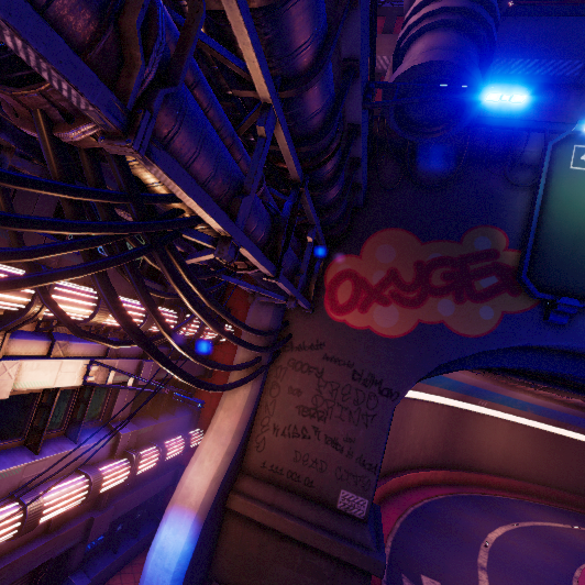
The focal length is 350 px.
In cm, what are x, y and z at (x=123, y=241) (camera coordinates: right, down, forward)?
(-216, -65, 435)

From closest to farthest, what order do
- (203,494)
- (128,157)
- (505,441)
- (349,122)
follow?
(128,157)
(349,122)
(203,494)
(505,441)

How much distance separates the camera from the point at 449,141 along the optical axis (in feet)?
43.2

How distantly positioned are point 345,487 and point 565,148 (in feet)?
43.7

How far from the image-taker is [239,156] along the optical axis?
6.87 meters

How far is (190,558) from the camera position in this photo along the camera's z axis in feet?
29.7

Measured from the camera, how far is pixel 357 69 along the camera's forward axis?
710 cm

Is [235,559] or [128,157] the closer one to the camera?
[128,157]

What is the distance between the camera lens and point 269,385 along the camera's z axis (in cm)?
1312

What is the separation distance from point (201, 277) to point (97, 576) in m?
10.9

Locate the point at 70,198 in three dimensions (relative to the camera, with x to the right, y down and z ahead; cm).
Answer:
(-202, -85, 307)

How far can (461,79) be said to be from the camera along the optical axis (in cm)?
953

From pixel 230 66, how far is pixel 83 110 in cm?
341

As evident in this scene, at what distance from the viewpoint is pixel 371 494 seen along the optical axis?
11.8m

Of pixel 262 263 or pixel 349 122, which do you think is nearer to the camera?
pixel 262 263

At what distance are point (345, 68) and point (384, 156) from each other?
22.4 ft

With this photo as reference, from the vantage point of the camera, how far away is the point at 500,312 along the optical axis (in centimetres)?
1213

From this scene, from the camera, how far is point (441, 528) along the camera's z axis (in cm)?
2555

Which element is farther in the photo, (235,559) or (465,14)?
(235,559)

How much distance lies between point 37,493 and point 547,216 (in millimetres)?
15984

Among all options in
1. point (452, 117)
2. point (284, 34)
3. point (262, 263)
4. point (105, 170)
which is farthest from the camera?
point (452, 117)

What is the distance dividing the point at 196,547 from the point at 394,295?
983 centimetres

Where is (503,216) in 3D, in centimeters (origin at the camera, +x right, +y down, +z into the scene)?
(724, -264, 1270)
